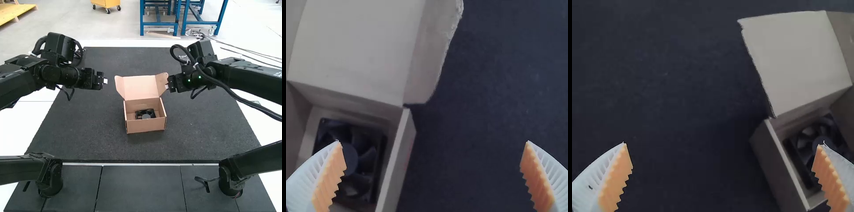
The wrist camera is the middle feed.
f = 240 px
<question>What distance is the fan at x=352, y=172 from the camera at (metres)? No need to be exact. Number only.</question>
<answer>0.27</answer>
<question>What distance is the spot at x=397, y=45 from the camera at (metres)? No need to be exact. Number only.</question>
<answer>0.24</answer>
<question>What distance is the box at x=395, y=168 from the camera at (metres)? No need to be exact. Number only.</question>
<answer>0.24</answer>
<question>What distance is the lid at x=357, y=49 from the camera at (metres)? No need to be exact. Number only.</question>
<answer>0.24</answer>
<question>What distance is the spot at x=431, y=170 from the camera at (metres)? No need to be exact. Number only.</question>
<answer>0.31</answer>
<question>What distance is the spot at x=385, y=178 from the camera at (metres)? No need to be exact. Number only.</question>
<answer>0.23</answer>
